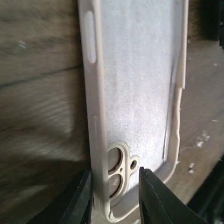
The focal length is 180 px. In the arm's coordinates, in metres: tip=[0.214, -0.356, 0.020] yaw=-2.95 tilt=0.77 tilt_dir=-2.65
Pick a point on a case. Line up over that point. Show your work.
Case: pixel (140, 70)
Going straight down, the gripper lands at: (112, 178)
Gap right in the picture ≈ 0.029 m
Gap up in the picture ≈ 0.056 m
Picture right, in the arm's axes = (cos(yaw), sin(yaw)) = (cos(-2.95), sin(-2.95)) = (-0.982, -0.190)
Picture up, in the arm's axes = (-sin(yaw), cos(yaw)) = (0.190, -0.982)
Move = gap right × picture right + gap up × picture up = 0.029 × (-0.982, -0.190) + 0.056 × (0.190, -0.982) = (-0.018, -0.061) m
Target = tip + move = (0.214, -0.356) + (-0.018, -0.061) = (0.196, -0.417) m
Length of the move = √((-0.018)² + (-0.061)²) = 0.064 m
Lined up to begin with (within 0.02 m)? 0.064 ≥ 0.02, so no
